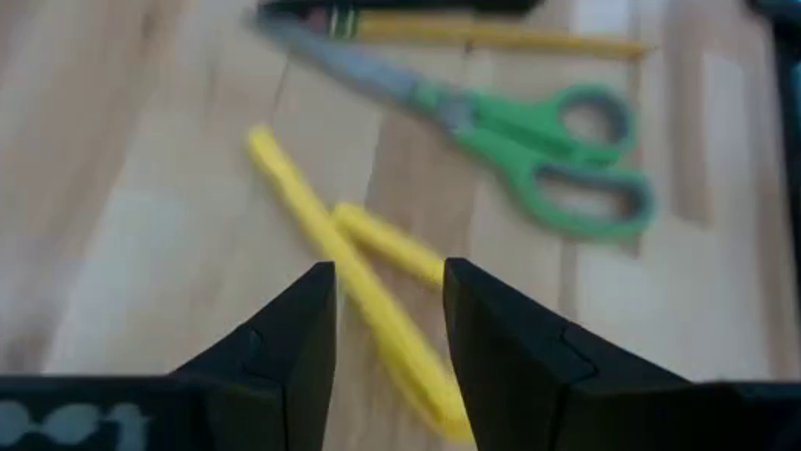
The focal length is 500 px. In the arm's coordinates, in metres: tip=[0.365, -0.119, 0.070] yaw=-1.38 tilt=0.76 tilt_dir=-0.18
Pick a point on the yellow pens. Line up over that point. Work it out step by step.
Yellow pens: pixel (346, 257)
Going straight down, the gripper lands at: (310, 319)
Gap right in the image ≈ 0.010 m
Gap up in the image ≈ 0.021 m
Image right, in the arm's axes = (cos(yaw), sin(yaw)) = (cos(-1.38), sin(-1.38)) = (0.190, -0.982)
Image up, in the arm's axes = (-sin(yaw), cos(yaw)) = (0.982, 0.190)
Move = gap right * image right + gap up * image up = 0.010 * (0.190, -0.982) + 0.021 * (0.982, 0.190) = (0.023, -0.006) m
Goal = tip + move = (0.365, -0.119) + (0.023, -0.006) = (0.388, -0.125) m
Length of the move = sqrt(0.023^2 + (-0.006)^2) = 0.024 m
Lined up to begin with (within 0.02 m)? 0.024 >= 0.02, so no
